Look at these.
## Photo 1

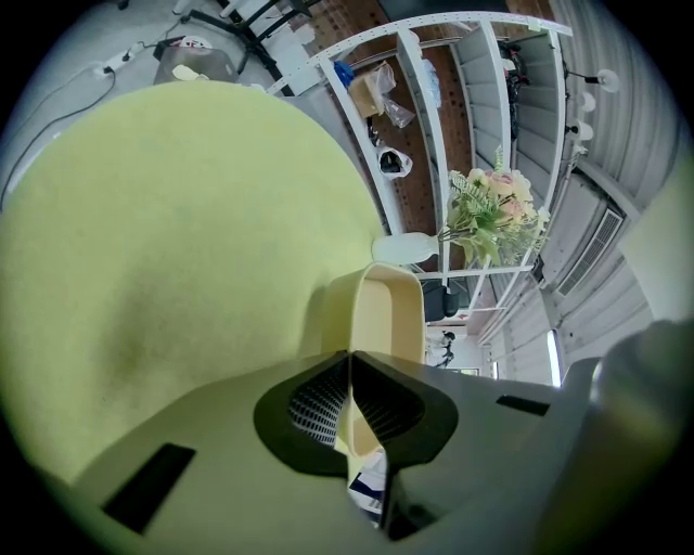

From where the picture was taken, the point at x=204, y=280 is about 79 millimetres away.
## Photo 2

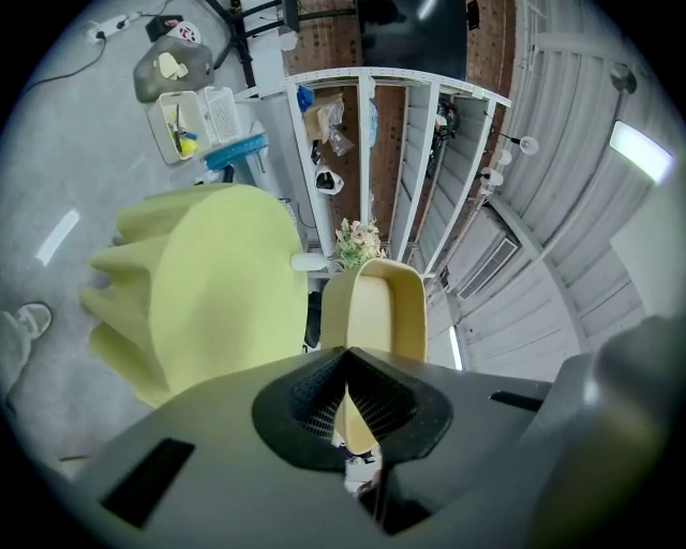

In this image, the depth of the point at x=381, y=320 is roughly 159 millimetres.
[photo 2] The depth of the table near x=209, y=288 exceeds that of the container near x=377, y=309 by 70 millimetres.
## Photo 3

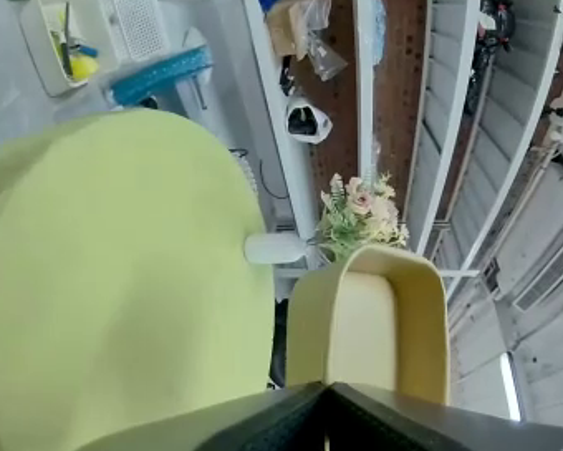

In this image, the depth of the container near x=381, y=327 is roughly 145 millimetres.
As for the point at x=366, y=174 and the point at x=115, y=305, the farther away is the point at x=366, y=174.
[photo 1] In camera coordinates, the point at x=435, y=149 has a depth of 812 millimetres.
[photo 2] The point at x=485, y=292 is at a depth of 2167 millimetres.
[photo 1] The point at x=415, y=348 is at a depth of 166 millimetres.
